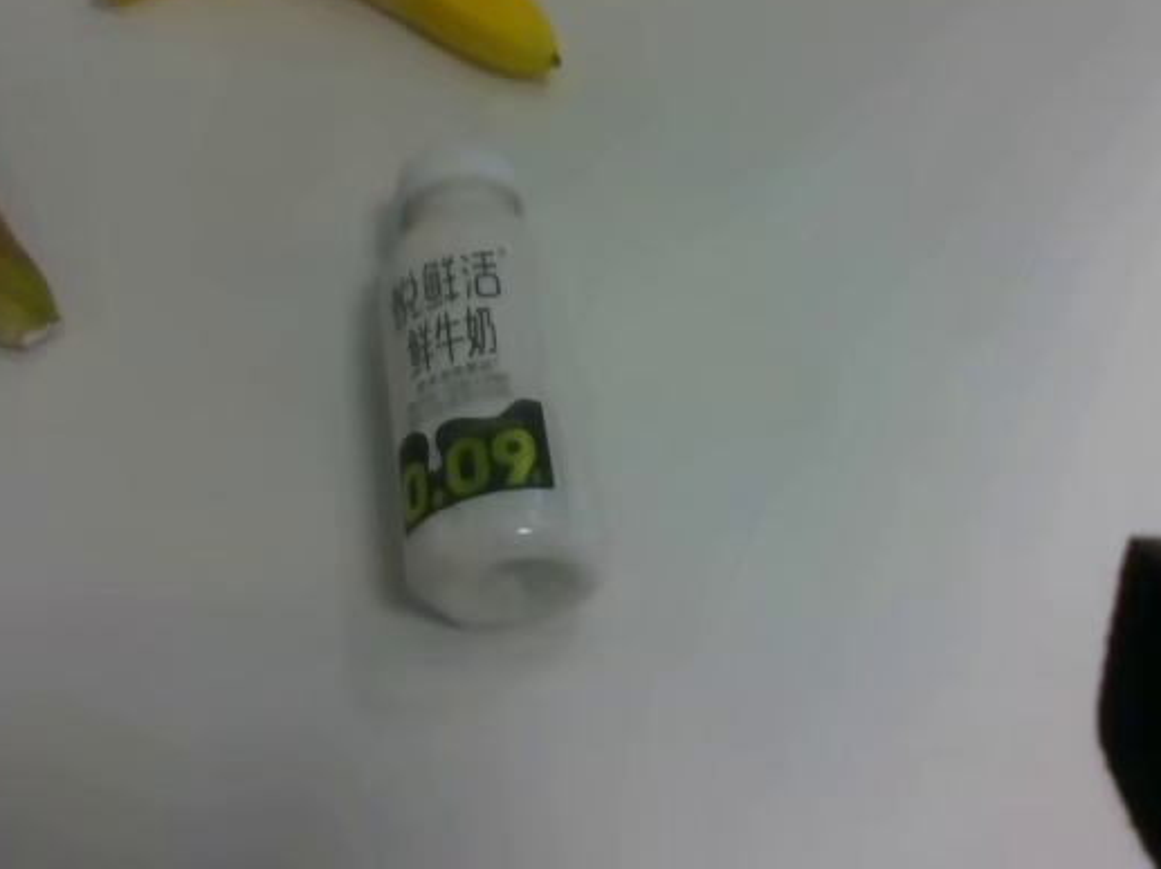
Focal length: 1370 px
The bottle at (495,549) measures 4.6 cm across.
